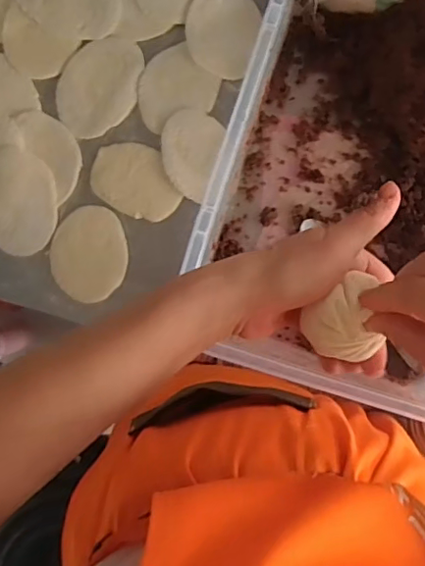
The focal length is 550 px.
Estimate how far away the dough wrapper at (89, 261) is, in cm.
55.3
